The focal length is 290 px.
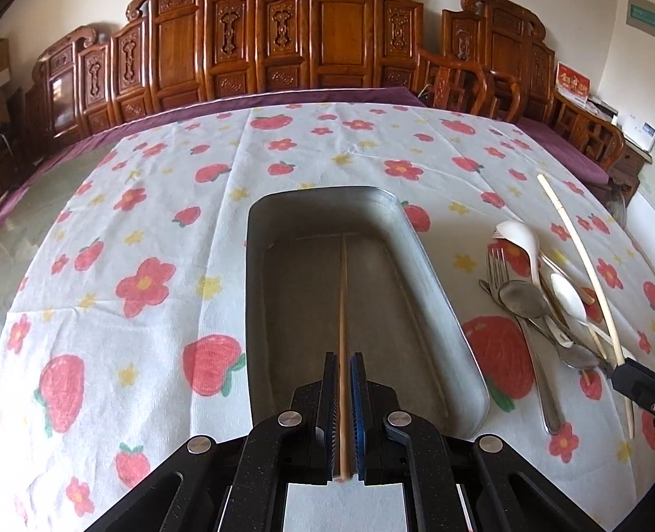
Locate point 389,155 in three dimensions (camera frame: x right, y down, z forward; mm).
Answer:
(88, -163, 402)

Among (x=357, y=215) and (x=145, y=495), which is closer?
(x=145, y=495)

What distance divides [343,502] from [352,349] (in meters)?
0.107

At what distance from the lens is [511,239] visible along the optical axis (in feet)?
0.878

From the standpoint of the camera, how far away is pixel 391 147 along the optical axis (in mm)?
423

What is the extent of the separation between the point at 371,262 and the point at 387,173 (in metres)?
0.166

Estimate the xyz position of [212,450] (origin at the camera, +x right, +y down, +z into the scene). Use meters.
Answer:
(-0.032, 0.049, 0.063)

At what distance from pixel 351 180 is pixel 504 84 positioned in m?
0.794

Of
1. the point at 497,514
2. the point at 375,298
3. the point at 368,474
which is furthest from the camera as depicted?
the point at 375,298

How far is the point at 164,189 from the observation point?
13.80 inches

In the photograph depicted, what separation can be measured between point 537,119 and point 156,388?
70.78 inches

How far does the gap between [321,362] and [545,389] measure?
7.25 inches

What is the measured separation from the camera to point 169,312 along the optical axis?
0.729 ft

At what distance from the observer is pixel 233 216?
304 millimetres

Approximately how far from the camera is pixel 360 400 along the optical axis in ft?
0.280

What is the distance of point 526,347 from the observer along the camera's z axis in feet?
0.655

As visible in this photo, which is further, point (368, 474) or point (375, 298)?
point (375, 298)

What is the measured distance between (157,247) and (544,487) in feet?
1.115

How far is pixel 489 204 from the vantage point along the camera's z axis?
1.101 ft

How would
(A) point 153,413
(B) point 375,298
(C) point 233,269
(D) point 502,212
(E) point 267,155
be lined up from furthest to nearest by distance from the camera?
(E) point 267,155, (D) point 502,212, (C) point 233,269, (B) point 375,298, (A) point 153,413

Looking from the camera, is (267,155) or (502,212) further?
(267,155)

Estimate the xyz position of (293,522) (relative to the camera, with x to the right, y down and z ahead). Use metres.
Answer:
(-0.023, 0.150, 0.123)

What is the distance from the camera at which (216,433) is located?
160 millimetres
